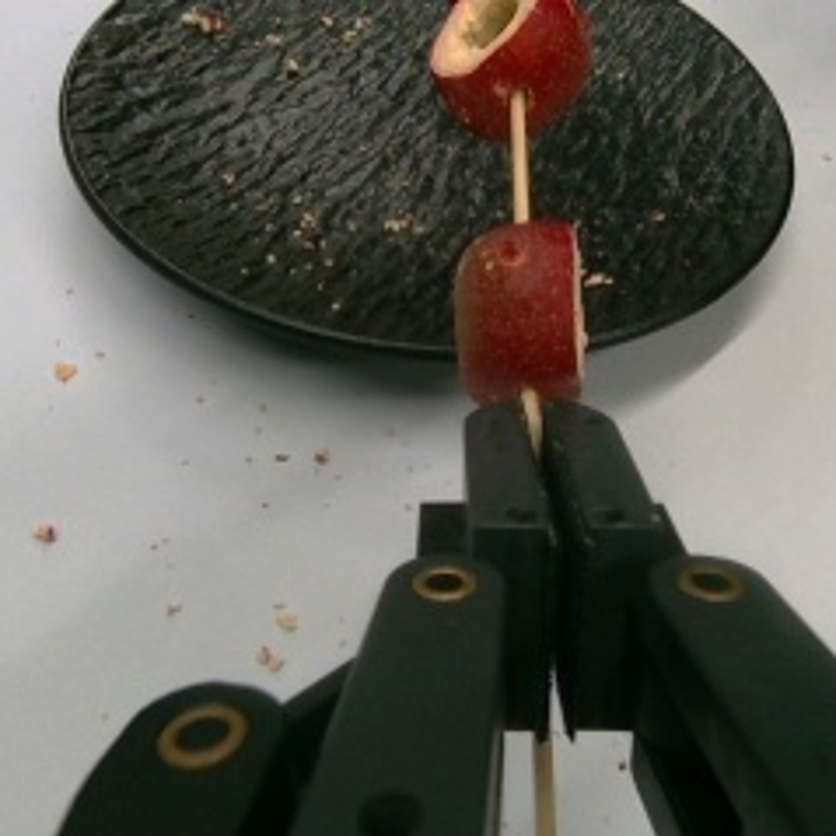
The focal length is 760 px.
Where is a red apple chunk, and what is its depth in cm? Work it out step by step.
Location: (519, 306)
Opposite edges: (516, 226), (523, 390)
Size in pixels = √((523 - 516)² + (390 - 226)²) = 164 px
Physical size ≈ 2.2 cm
Depth = focal length × physical size / size in pixels = 760 × 2.2 / 164 = 10.2 cm
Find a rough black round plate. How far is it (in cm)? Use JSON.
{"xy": [281, 169], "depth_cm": 21.1}
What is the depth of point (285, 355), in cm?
18.8
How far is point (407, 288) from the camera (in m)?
0.185
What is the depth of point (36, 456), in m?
0.166
